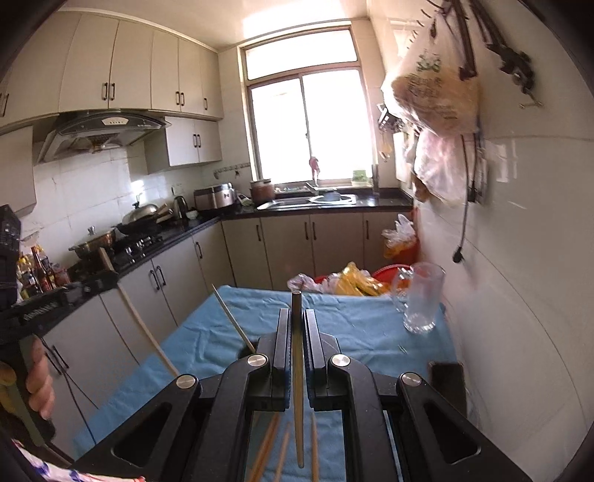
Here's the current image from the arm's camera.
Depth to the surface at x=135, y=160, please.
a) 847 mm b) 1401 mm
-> b) 1401 mm
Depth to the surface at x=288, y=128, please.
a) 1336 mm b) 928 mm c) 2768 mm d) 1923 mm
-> d) 1923 mm
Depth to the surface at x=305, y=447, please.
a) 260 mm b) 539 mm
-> a) 260 mm
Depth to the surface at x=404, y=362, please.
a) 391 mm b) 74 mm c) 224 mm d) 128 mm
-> a) 391 mm
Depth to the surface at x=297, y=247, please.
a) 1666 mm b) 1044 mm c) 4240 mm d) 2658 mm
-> a) 1666 mm
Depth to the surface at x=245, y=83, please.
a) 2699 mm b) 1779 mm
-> b) 1779 mm
